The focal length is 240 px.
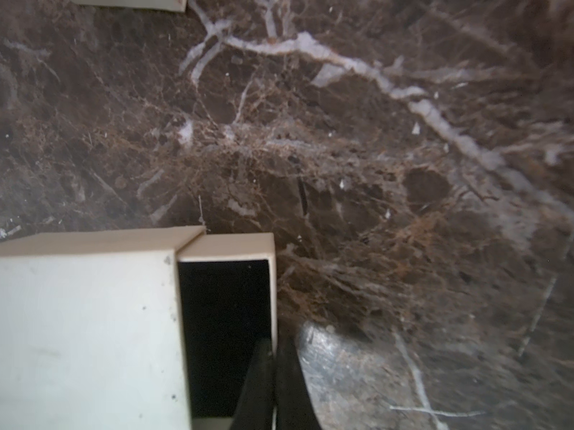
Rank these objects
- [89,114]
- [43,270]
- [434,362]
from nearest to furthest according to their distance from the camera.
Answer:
[43,270]
[434,362]
[89,114]

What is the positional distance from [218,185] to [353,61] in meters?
0.080

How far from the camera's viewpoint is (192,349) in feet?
0.291

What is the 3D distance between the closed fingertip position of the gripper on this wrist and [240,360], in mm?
15

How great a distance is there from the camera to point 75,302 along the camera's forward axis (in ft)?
0.252

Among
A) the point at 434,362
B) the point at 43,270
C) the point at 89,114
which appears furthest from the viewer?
the point at 89,114

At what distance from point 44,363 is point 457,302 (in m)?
0.155

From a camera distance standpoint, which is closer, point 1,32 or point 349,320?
point 349,320

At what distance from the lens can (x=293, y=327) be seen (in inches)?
4.72

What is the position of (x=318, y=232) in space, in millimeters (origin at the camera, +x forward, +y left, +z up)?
(112, -14, -8)

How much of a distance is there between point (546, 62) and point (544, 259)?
0.064 m

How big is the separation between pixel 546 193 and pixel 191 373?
142 millimetres

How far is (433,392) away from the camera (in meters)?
0.106

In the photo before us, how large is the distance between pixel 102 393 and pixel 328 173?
0.382 feet

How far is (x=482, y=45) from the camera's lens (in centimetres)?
8.9

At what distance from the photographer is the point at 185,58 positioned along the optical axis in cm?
12.0

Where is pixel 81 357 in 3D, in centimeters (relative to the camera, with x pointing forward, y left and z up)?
(8.0, 7.1, -4.6)

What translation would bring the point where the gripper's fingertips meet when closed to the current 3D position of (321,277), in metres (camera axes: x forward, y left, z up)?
(0.018, -0.020, 0.023)

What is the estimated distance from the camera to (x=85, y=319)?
78 mm

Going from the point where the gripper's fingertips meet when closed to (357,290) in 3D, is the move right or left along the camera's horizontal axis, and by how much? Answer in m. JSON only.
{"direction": "right", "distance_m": 0.036}

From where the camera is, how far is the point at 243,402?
63mm

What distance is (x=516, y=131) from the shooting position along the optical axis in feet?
0.294

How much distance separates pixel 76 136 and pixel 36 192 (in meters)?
0.057

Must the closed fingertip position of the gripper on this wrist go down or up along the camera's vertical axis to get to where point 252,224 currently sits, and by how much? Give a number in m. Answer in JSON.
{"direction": "up", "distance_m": 0.046}

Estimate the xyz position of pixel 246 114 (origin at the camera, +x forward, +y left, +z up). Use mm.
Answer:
(115, 20, 45)

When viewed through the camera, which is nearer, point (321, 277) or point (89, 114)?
point (321, 277)

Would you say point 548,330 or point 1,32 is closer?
point 548,330
